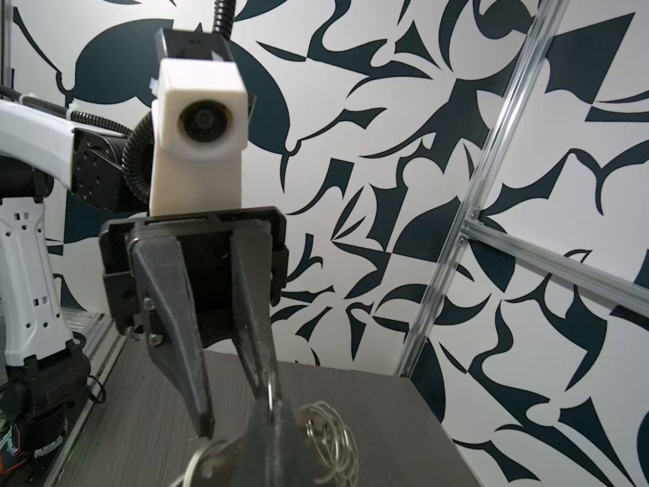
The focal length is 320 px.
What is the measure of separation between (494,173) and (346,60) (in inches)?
16.74

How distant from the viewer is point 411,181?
0.79m

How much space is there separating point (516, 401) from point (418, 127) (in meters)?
0.55

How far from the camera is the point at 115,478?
406 millimetres

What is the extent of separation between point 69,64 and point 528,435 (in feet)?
3.48

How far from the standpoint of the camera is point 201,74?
4.31 inches

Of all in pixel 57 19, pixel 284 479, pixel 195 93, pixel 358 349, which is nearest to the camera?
pixel 284 479

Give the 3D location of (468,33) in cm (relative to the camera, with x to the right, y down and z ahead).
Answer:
(29.6, -41.9, 71.9)

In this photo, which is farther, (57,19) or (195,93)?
(57,19)

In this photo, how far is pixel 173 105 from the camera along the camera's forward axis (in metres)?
0.10

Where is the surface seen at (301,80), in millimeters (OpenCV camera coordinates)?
(-54, -317, 647)

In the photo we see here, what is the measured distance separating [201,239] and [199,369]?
0.07 metres

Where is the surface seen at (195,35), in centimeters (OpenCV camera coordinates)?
(-5.4, -8.1, 12.2)

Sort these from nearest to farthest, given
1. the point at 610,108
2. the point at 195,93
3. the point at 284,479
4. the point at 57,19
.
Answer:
1. the point at 284,479
2. the point at 195,93
3. the point at 57,19
4. the point at 610,108

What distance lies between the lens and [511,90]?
77.9cm

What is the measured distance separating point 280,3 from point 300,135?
0.774ft

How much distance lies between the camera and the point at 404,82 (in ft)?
2.33

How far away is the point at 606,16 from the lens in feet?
2.14

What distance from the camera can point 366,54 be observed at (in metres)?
0.67

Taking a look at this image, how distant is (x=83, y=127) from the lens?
276 millimetres

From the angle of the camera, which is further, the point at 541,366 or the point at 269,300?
the point at 541,366

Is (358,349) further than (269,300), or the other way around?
(358,349)

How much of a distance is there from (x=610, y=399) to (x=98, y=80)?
0.99m
